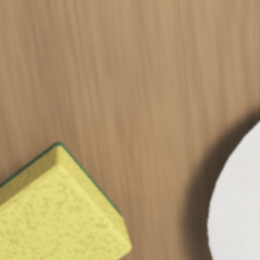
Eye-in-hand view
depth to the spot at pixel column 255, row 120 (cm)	23
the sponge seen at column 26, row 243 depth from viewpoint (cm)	18
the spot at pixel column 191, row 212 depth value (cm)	24
